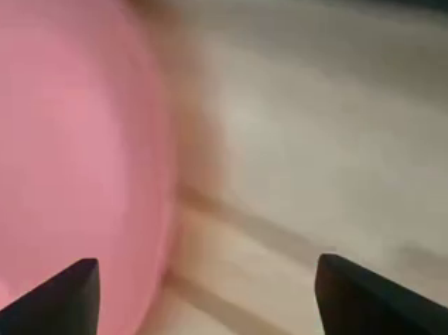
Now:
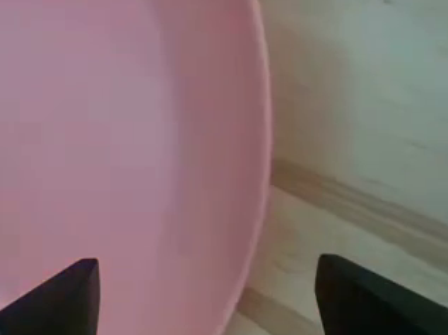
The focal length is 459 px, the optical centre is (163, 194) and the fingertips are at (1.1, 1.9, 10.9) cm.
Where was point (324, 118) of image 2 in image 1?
[208, 159]
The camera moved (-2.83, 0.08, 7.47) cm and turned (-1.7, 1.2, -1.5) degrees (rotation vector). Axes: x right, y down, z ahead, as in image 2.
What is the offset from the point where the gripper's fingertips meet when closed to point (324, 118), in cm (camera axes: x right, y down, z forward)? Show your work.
Same point in image 1: (208, 159)
Lens distortion: small
Corrected for the turn = (208, 159) rotated by (1.7, -1.2, 1.5) degrees = (199, 146)
Shift in x = 199 - 324 = -125 px
Pixels from centre = 199 - 163 = 36 px
Depth = (focal length * move right - pixels from centre * move ahead) / shift = (459 * (-2.83) - 36 * 7.47) / (-125) = (-1298.97 - 268.92) / (-125) = -1567.89 / (-125) = 12.5 cm
Right of the camera = (x - centre x) * depth / focal length = (324 - 163) * 12.5 / 459 = 4.4 cm
Down from the camera = (y - centre y) * depth / focal length = (118 - 194) * 12.5 / 459 = -2.1 cm
Offset = (right, down, depth) - fingertips = (4.4, -2.1, 12.5) - (1.1, 1.9, 10.9) = (3.3, -4.0, 1.6) cm
Between the fingers? no
